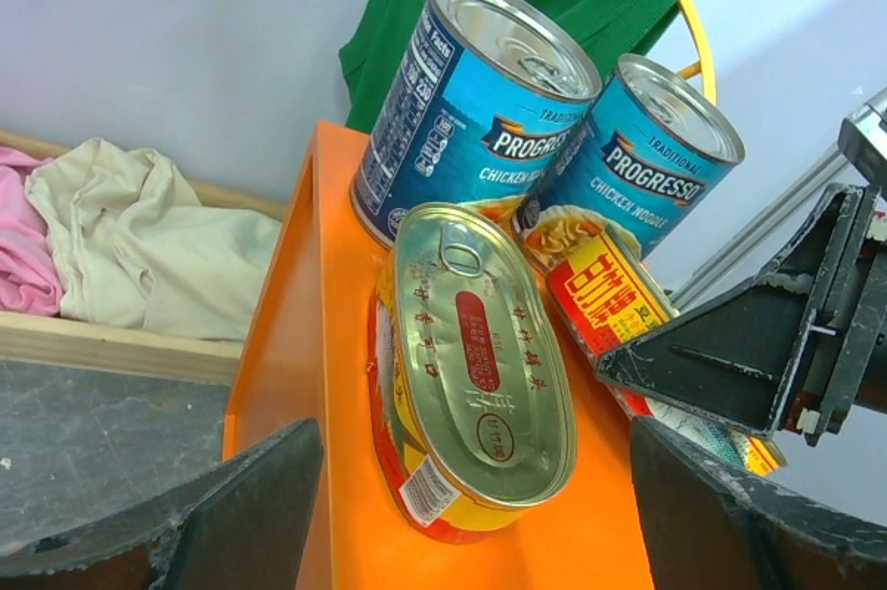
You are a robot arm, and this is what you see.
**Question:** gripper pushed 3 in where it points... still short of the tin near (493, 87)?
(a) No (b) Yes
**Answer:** b

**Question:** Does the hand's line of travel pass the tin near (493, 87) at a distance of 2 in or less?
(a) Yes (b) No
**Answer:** a

